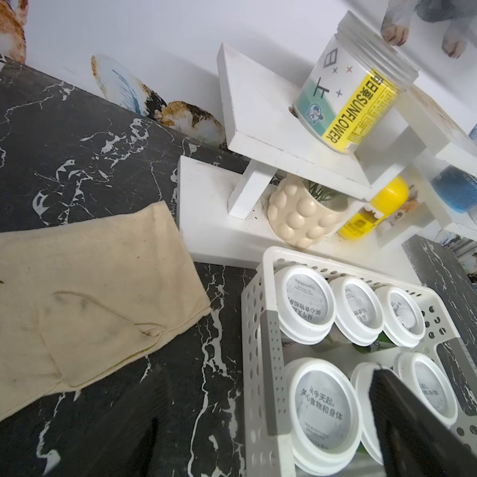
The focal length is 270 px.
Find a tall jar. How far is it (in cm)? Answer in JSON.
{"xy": [361, 73], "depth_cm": 22.3}
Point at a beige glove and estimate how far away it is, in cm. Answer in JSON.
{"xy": [28, 312], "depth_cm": 19.0}
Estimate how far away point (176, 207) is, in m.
0.327
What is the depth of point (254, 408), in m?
0.225
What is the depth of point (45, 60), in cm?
35.0
